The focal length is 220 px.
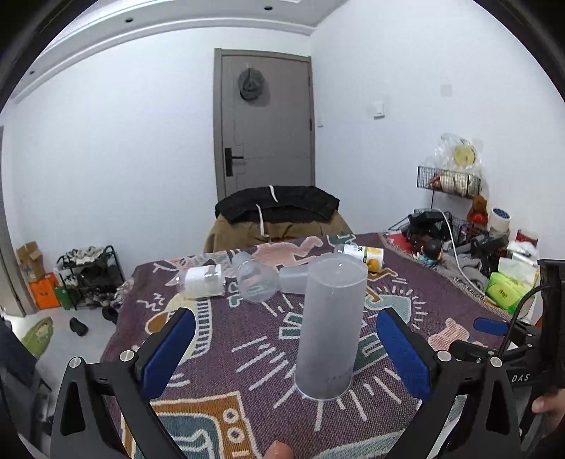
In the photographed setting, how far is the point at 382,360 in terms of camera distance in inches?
11.07

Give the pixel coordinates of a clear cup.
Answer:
(253, 281)

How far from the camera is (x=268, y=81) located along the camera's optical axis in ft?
4.83

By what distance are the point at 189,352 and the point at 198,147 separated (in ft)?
5.31

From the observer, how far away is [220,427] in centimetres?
18.9

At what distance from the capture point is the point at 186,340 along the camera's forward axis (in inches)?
3.64

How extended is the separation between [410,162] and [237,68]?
1.54 metres

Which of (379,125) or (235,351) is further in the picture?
(379,125)

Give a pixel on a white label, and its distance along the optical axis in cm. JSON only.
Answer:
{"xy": [203, 281], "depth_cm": 42.8}

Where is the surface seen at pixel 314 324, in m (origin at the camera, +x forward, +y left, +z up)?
(0.199, -0.029, -0.076)

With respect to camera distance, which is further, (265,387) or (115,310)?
(115,310)

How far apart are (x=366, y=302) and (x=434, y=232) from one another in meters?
0.45

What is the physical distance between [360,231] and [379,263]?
1.02 m

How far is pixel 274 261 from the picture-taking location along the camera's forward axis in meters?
0.60

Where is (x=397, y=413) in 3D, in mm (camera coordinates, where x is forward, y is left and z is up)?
(190, -147, -219)

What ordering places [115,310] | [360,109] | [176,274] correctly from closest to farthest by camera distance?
[176,274]
[360,109]
[115,310]

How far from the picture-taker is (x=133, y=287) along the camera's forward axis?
1.429 ft

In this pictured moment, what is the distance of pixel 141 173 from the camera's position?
4.556 ft

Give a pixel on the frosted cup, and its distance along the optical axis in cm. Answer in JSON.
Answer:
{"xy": [329, 326], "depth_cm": 19.0}

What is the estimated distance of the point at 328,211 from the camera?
2.647ft

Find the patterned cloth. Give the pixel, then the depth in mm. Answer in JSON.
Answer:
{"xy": [225, 357], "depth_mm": 305}
